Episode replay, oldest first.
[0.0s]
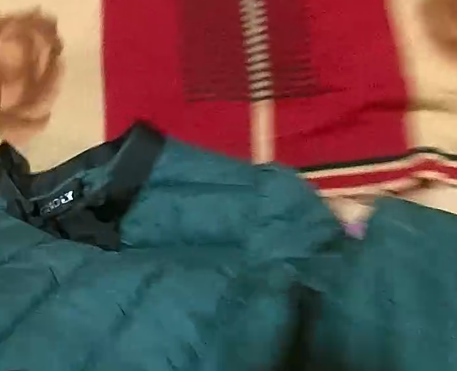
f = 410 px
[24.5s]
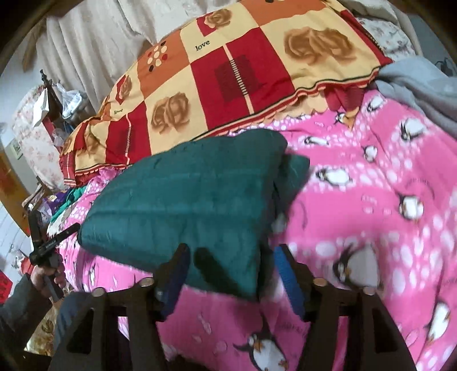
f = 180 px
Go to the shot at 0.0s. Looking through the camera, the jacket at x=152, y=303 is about 21 centimetres away.
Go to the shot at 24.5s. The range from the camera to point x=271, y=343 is 11 centimetres.
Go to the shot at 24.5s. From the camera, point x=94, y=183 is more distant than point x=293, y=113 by 24 centimetres.
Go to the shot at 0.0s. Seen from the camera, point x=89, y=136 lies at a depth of 37 centimetres.
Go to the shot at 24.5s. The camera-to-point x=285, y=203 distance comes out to 20 centimetres.
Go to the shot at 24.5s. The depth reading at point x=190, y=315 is 15 centimetres.
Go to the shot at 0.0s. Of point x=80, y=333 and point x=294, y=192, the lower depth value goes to point x=80, y=333.
